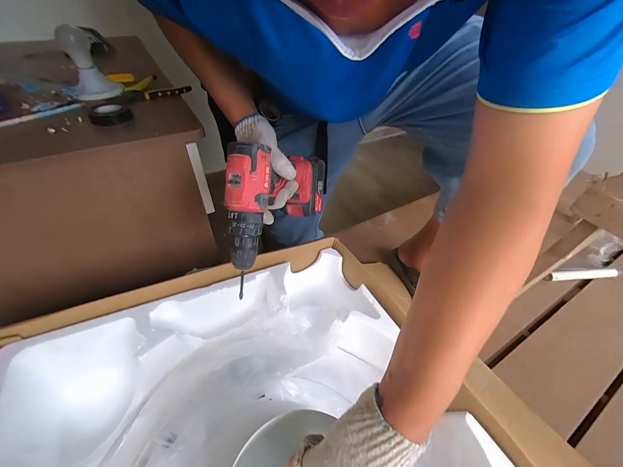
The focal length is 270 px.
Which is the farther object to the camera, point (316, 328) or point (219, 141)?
point (219, 141)

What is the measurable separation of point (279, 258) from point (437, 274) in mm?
334

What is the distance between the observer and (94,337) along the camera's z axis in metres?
0.398

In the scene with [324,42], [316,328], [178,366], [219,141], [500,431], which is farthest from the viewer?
[219,141]

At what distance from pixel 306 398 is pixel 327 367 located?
57 millimetres

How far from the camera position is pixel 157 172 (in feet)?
1.517

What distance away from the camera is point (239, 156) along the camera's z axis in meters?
0.326

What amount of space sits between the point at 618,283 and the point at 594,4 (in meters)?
0.932

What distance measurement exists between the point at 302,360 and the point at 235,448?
149mm

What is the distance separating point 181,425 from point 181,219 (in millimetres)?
351

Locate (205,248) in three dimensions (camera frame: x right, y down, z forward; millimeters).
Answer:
(-249, 35, 627)

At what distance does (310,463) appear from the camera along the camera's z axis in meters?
0.230

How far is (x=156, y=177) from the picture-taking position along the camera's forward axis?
46.6 cm

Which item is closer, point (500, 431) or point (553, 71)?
point (553, 71)

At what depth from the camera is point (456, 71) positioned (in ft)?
1.273

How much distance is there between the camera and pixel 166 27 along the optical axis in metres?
0.372

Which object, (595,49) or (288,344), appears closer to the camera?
(595,49)

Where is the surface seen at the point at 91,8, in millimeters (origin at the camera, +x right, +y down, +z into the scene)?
(-656, -671, 797)

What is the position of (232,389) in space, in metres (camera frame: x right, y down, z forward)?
(-0.118, 0.234, 0.400)

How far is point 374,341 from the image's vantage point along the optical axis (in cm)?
44.5

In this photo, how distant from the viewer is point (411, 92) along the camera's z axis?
0.454m

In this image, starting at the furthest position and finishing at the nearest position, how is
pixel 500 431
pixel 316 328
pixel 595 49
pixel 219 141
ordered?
pixel 219 141 > pixel 316 328 > pixel 500 431 > pixel 595 49

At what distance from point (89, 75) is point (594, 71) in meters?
0.793
